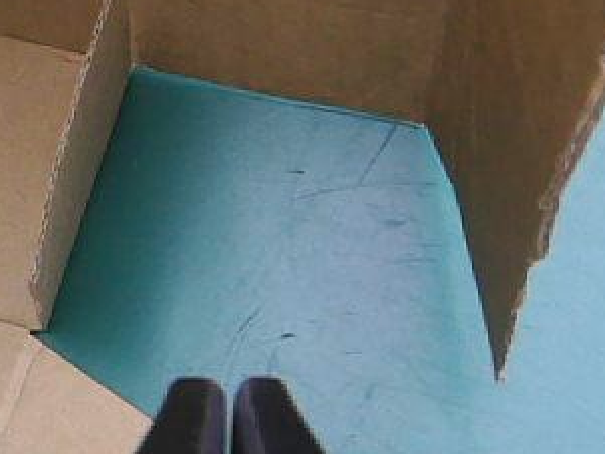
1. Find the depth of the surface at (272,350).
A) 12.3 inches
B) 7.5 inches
A)
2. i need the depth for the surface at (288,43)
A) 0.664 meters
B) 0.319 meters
B)
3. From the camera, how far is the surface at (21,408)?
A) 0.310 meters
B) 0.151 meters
A)
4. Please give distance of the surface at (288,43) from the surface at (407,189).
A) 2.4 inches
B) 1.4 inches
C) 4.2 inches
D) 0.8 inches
A)
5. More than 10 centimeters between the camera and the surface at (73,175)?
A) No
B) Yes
B)
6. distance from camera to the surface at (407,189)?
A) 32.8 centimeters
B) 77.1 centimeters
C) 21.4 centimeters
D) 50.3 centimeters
A)
